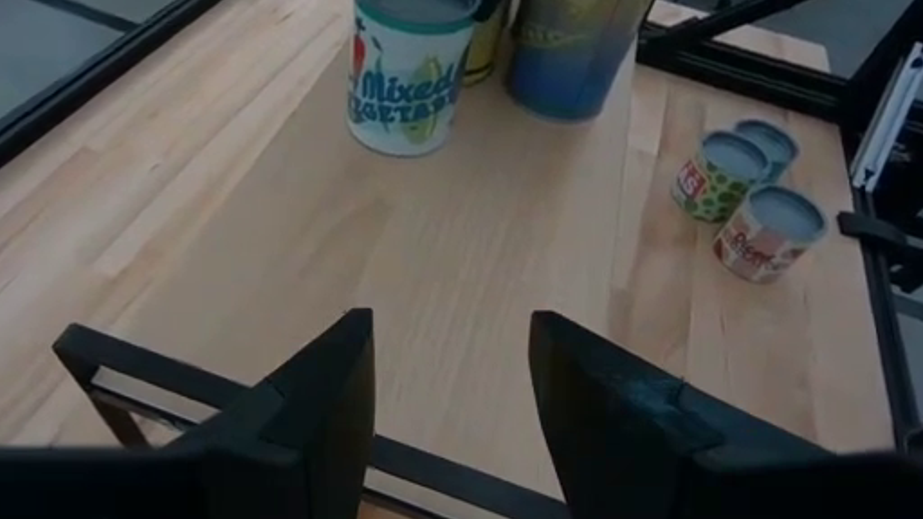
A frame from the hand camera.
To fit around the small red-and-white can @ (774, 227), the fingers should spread 59 mm.
